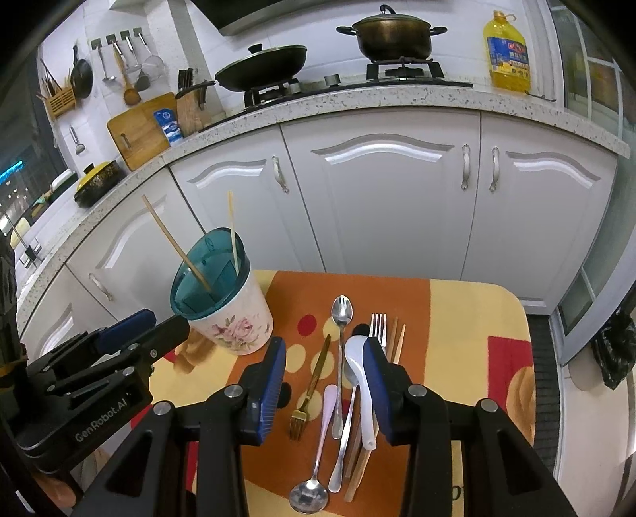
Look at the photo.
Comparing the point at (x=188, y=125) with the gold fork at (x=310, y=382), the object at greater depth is the point at (x=188, y=125).
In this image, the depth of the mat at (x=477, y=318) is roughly 11.1 inches.
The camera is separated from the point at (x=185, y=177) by 26.5 inches.
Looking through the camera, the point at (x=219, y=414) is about 2.5 inches away.
